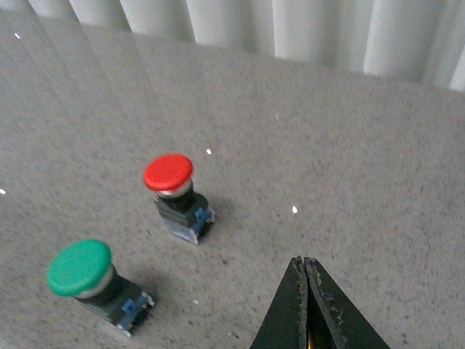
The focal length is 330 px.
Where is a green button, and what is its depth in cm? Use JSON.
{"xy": [78, 268], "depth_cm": 19.9}
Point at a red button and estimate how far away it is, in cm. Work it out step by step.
Position in the image: (168, 171)
Edges: (144, 172), (192, 172)
Size in the image = 192 - 144 = 48 px
Physical size ≈ 3.6 cm
Depth = focal length * physical size / size in the image = 330 * 3.6 / 48 = 24.8 cm
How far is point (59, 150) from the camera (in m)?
0.41
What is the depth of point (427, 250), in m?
0.28
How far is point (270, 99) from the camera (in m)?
0.44
